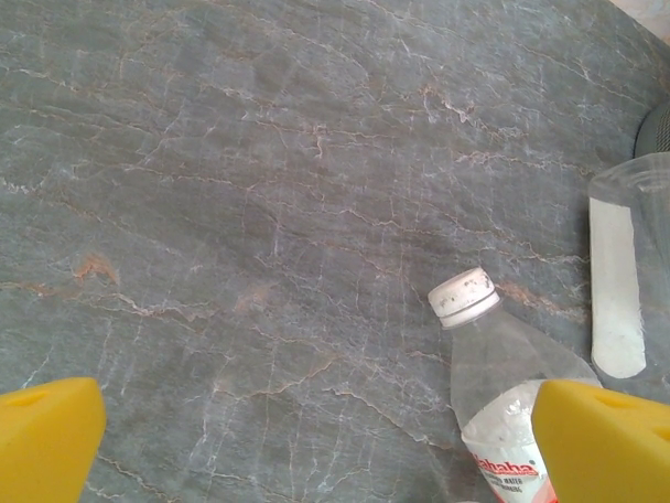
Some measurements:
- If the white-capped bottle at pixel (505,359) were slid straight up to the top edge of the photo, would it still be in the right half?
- yes
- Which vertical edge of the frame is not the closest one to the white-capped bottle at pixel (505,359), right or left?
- left
